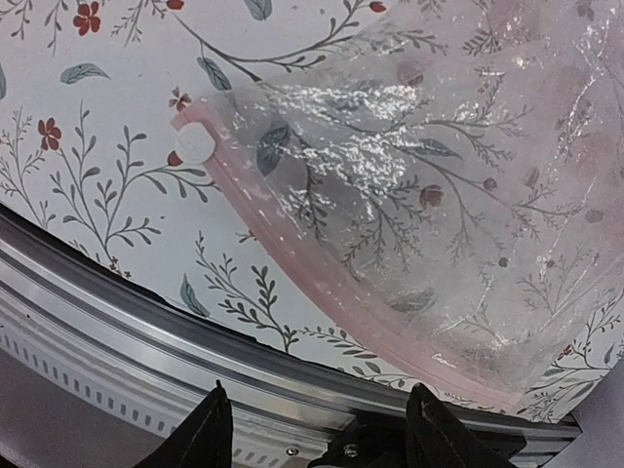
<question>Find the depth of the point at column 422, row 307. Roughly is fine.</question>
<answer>17 centimeters.</answer>
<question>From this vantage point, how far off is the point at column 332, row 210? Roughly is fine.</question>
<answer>15 centimeters.</answer>
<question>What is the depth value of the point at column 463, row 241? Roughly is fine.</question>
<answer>16 centimeters.</answer>
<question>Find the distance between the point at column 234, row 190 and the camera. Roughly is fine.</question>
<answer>12 centimeters.</answer>
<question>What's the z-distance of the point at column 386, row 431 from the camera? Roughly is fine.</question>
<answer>20 centimeters.</answer>
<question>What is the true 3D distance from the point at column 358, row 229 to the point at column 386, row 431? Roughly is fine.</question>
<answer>15 centimeters.</answer>
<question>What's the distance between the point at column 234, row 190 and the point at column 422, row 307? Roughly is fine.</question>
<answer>12 centimeters.</answer>
